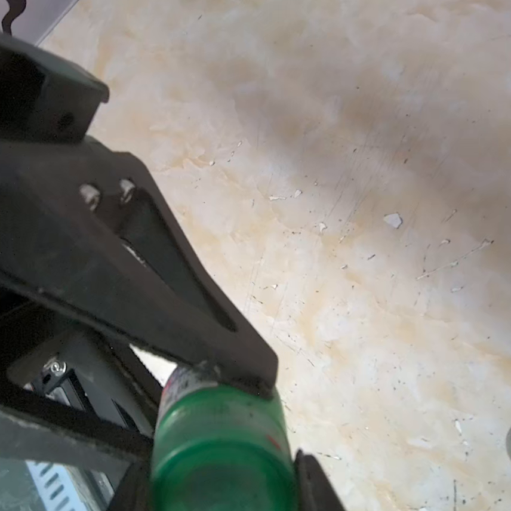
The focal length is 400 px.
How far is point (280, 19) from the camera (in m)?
0.396
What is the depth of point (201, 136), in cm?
40.0
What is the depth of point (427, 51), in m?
0.341
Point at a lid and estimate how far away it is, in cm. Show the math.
Position in the image: (218, 486)
Endpoints: (150, 459), (295, 475)
Span in pixels = √((295 − 150)² + (475 − 459)²) = 146 px
True span ≈ 3.2 cm
Depth = focal length × true span ÷ span in pixels = 400 × 3.2 ÷ 146 = 8.8 cm
